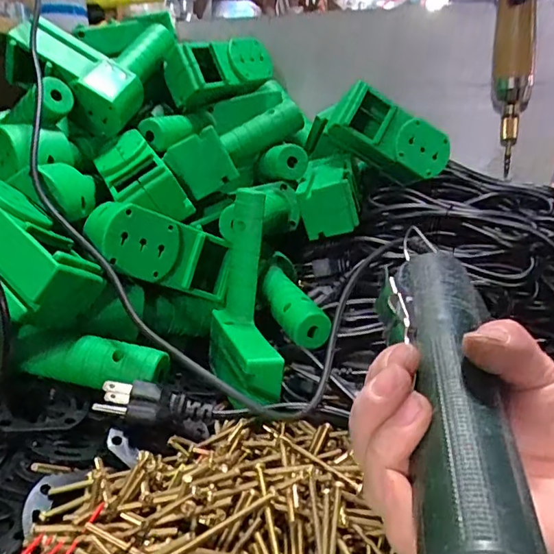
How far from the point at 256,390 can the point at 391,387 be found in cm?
15.3

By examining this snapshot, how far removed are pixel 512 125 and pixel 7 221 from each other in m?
0.542

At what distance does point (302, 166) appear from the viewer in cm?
50.6

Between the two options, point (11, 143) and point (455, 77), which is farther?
point (455, 77)

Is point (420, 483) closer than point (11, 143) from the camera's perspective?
Yes

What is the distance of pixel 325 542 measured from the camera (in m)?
0.251

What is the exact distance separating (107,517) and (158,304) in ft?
0.637

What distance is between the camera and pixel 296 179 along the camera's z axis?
52.8 cm

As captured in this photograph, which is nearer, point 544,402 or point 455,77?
point 544,402

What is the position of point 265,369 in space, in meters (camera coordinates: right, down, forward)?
(-0.008, 0.060, 0.336)

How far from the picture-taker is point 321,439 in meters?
0.314

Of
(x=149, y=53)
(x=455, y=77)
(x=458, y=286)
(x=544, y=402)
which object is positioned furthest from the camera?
(x=455, y=77)

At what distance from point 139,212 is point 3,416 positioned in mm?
157

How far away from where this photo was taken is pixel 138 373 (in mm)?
337

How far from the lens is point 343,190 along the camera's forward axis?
0.475 meters

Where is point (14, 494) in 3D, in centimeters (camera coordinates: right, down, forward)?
(-13.9, 11.5, 27.7)

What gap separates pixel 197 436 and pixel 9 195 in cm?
21.1

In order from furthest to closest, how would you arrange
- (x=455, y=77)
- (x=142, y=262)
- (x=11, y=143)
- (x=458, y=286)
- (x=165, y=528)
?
(x=455, y=77) → (x=11, y=143) → (x=142, y=262) → (x=458, y=286) → (x=165, y=528)

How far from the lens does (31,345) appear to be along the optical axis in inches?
13.69

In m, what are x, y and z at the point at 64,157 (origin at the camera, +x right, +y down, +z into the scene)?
(-0.192, -0.108, 0.474)

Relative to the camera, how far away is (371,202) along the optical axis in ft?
1.698

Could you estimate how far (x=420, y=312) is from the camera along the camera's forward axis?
0.248 m

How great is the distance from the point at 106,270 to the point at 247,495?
183mm
